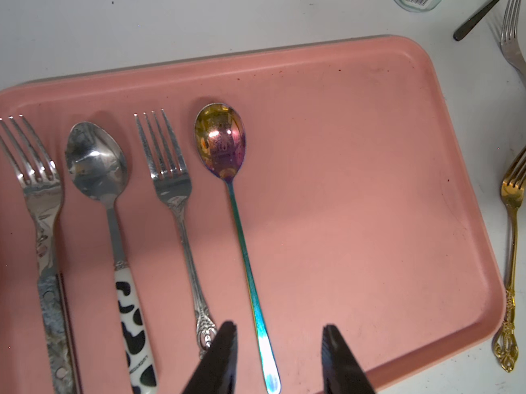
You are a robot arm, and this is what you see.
### Seen in this image, does the ornate silver fork located at (168, 170) lie right or left of the gripper? Format: JSON
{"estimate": "left"}

### Sideways direction to move the gripper away from the cow-patterned spoon located at (96, 162)? Format: JSON
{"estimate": "right"}

### From the wrist camera's view, toward which side should the iridescent spoon located at (220, 141) be moved to get in line with the gripper? Format: JSON
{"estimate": "right"}

### Is the pink tray located at (360, 195) to the right or left of the gripper in the image? Format: JSON
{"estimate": "right"}

